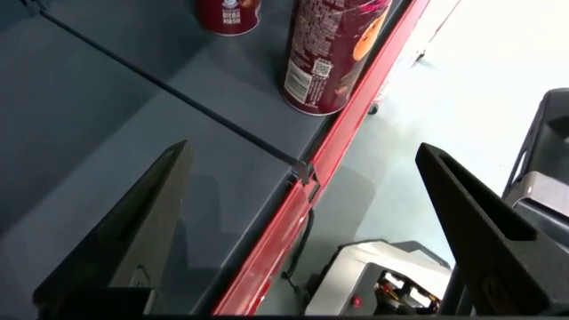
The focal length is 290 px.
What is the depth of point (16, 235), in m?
0.197
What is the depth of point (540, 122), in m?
0.468
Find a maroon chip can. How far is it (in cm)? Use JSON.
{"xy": [334, 32], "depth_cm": 18.4}
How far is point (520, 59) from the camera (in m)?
1.656
